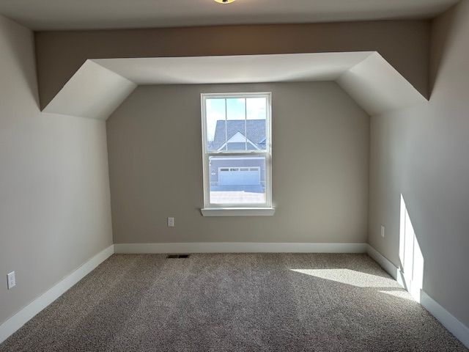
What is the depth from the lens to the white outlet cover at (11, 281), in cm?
243.4
